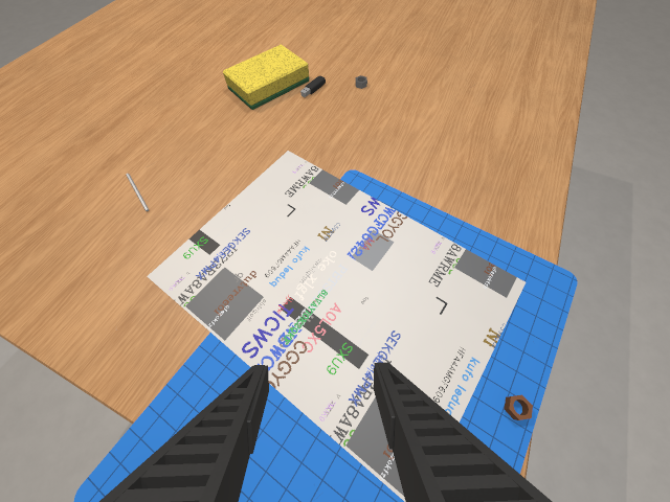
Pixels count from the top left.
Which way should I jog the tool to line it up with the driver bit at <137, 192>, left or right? Left.
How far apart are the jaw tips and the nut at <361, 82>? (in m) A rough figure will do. 0.41 m.
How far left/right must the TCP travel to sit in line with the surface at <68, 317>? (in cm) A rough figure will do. Left: 23 cm.
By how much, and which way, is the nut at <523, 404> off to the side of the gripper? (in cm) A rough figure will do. Right: 16 cm.
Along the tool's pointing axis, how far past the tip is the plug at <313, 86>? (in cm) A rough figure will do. 33 cm.
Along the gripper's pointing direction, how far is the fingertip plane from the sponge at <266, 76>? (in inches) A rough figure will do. 13 in.
